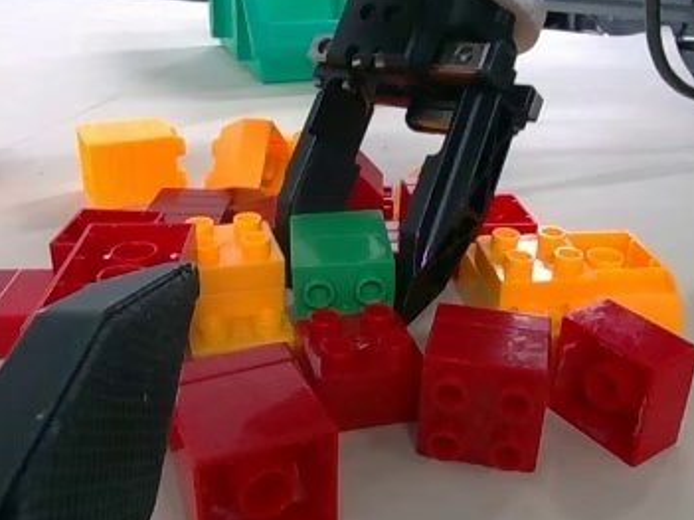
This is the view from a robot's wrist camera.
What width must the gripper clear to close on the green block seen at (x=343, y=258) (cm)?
It's about 3 centimeters across.
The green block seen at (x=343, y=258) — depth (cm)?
I'd estimate 21 centimeters.
